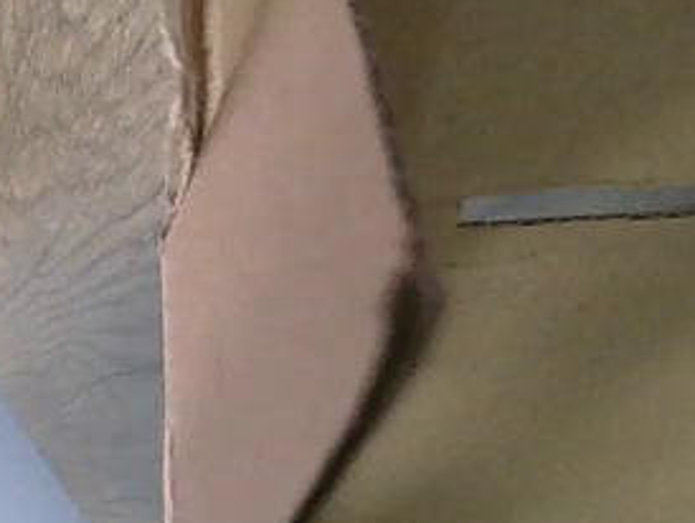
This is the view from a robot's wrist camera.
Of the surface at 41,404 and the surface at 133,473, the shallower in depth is the surface at 133,473.
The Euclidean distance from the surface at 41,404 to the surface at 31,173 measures 239 millimetres.
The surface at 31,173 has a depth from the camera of 365 millimetres.
